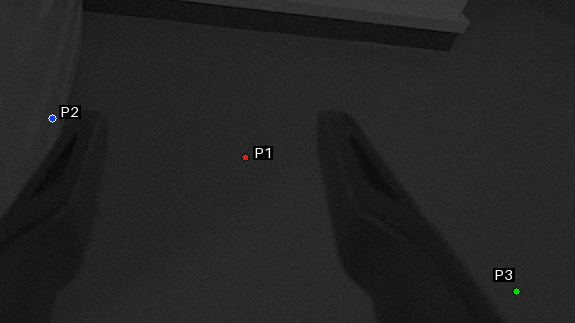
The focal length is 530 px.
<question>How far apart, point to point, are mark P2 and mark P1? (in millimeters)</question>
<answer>270 millimetres</answer>
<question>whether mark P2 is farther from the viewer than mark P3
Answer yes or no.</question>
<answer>no</answer>
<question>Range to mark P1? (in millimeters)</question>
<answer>740 millimetres</answer>
